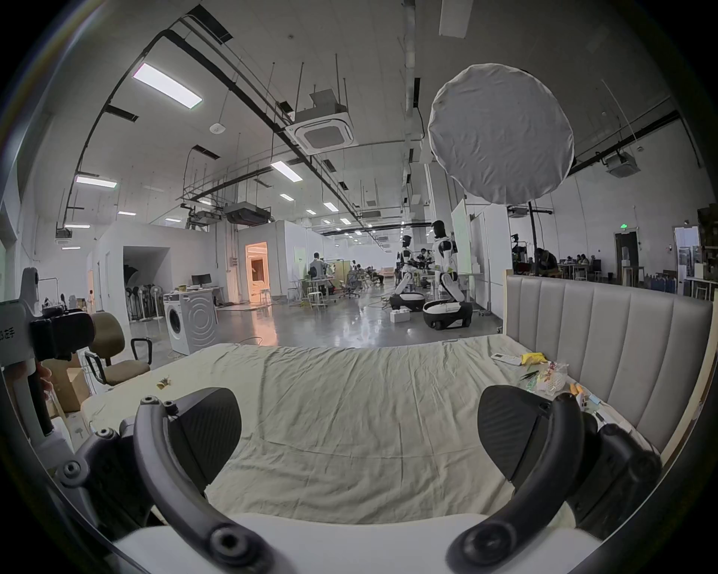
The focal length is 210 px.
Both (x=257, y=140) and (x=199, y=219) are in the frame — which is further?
(x=199, y=219)

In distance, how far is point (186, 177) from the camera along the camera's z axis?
526.3 centimetres

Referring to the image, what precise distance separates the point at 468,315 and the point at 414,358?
218.2cm

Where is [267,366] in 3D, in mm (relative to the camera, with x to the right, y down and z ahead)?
(-462, 400, 959)

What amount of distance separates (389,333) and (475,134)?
270.9 centimetres

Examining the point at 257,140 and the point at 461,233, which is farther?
the point at 257,140

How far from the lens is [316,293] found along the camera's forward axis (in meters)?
5.69

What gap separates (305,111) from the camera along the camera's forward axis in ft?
8.59

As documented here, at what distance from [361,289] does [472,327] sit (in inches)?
188.03

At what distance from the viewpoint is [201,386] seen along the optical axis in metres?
0.69

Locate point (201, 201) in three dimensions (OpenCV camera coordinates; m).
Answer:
(-5.625, -3.056, 5.768)

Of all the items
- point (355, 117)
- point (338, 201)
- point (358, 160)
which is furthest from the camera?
point (338, 201)

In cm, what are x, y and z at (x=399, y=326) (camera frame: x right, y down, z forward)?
(65.2, 63.0, 332.3)

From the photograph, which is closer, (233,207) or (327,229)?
(233,207)

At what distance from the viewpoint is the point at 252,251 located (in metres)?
7.51

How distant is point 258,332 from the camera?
11.710 ft

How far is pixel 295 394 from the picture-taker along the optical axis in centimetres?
71.0

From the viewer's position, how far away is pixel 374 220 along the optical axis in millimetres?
7854

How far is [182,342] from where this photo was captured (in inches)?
82.96

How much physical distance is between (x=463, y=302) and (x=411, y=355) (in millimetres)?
2195

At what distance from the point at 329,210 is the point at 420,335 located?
263.96 inches

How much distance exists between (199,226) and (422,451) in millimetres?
8896

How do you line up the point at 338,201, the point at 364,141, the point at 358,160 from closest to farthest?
the point at 364,141
the point at 358,160
the point at 338,201
